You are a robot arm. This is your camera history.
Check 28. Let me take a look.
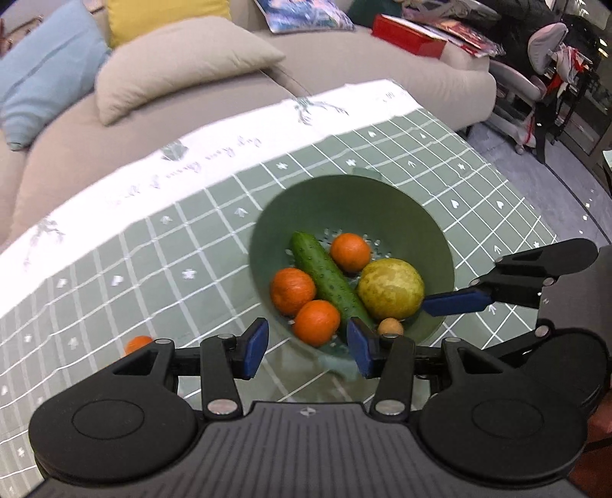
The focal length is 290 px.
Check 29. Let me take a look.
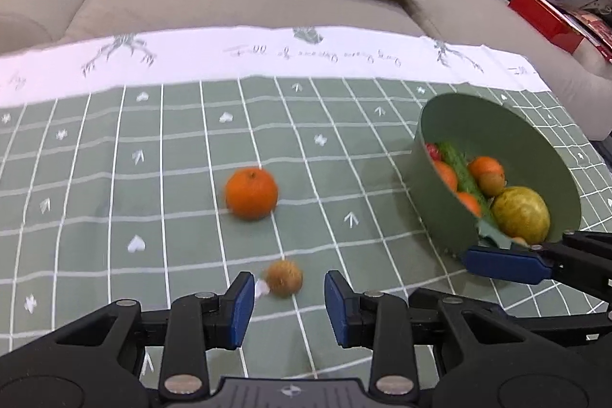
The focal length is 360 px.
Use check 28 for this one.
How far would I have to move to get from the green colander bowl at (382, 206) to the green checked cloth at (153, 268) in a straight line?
28.9 cm
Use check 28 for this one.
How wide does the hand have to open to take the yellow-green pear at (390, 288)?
6.8 cm
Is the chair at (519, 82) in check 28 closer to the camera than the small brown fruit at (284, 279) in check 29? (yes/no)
no
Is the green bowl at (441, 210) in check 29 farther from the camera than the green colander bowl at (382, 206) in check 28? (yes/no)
no
